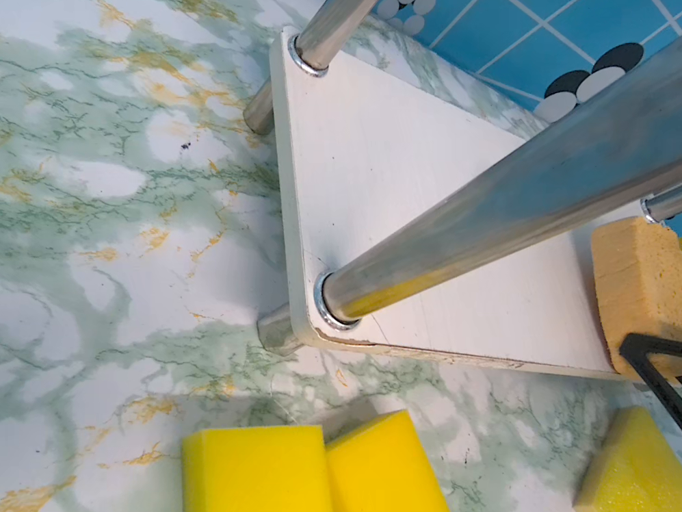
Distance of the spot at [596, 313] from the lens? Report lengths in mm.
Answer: 414 millimetres.
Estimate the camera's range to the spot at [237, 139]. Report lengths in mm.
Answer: 330 millimetres.
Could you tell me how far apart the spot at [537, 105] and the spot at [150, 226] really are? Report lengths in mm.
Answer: 644 millimetres.
